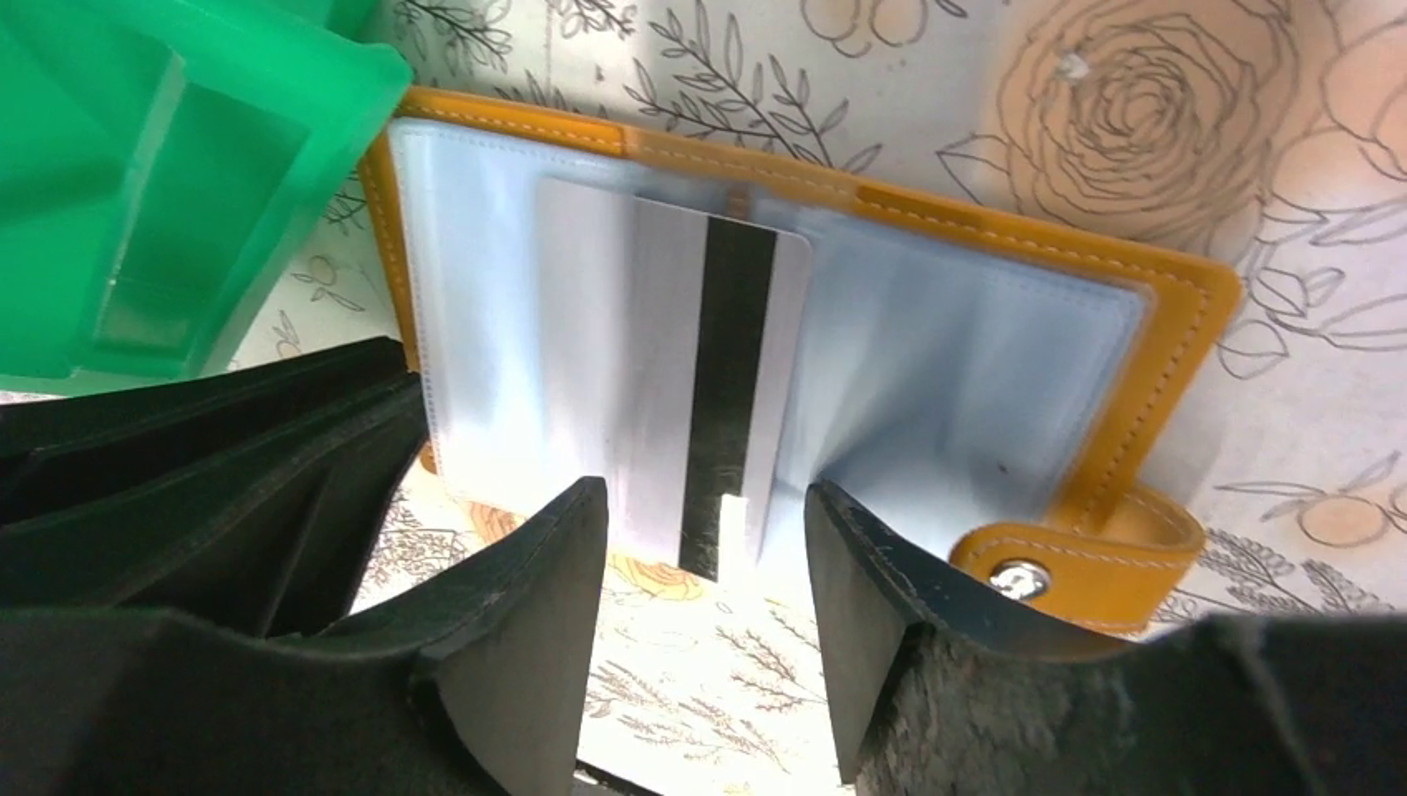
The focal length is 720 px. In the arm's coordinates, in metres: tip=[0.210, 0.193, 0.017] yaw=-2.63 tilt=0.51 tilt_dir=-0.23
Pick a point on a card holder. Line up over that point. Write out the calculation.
Card holder: pixel (1009, 335)
Going straight down, the gripper lands at: (716, 479)
Gap right in the picture ≈ 0.052 m
Gap up in the picture ≈ 0.041 m
Picture right, in the arm's axes = (cos(yaw), sin(yaw)) = (cos(-2.63), sin(-2.63)) = (-0.872, -0.490)
Picture up, in the arm's axes = (-sin(yaw), cos(yaw)) = (0.490, -0.872)
Move = gap right × picture right + gap up × picture up = 0.052 × (-0.872, -0.490) + 0.041 × (0.490, -0.872) = (-0.025, -0.061) m
Goal = tip + move = (0.210, 0.193) + (-0.025, -0.061) = (0.185, 0.132) m
Distance to move = √((-0.025)² + (-0.061)²) = 0.066 m
Lined up before moving (within 0.02 m)? 0.066 ≥ 0.02, so no
